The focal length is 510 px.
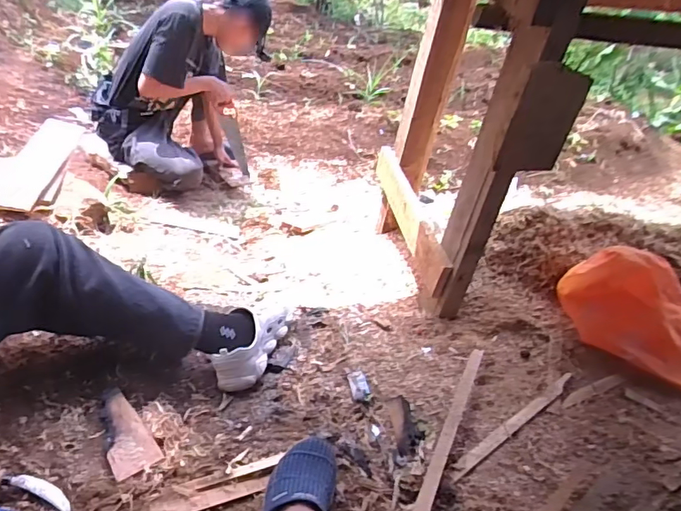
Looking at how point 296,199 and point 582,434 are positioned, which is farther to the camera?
point 296,199

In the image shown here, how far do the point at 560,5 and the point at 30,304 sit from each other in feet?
3.237

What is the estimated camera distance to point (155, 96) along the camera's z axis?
2.023m

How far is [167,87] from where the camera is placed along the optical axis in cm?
199.0

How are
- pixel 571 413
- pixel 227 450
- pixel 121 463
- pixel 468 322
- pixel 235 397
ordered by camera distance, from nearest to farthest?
pixel 121 463 → pixel 227 450 → pixel 235 397 → pixel 571 413 → pixel 468 322

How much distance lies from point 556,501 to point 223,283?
0.956 meters

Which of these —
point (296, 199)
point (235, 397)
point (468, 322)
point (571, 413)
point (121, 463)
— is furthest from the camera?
point (296, 199)

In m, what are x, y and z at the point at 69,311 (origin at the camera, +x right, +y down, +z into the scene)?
(-0.503, 0.103, 0.884)

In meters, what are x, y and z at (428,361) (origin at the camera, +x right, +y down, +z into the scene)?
(0.189, 0.236, 1.123)

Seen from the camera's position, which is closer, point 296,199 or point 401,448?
point 401,448

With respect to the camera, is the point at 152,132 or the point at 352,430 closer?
the point at 352,430

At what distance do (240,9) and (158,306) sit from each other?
4.933 ft

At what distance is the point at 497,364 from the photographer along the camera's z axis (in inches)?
44.49

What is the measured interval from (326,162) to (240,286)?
1.635m

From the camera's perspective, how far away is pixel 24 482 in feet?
2.395

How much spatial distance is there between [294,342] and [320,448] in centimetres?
33.9

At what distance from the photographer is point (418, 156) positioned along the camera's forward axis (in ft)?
4.953

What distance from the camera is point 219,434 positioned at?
34.76 inches

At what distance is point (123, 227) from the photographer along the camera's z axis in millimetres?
1633

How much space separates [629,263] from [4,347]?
1291mm

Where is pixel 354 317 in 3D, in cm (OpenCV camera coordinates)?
(2.9, 15.8, 126.4)

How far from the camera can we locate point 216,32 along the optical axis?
2.057 meters

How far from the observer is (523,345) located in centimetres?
117.2
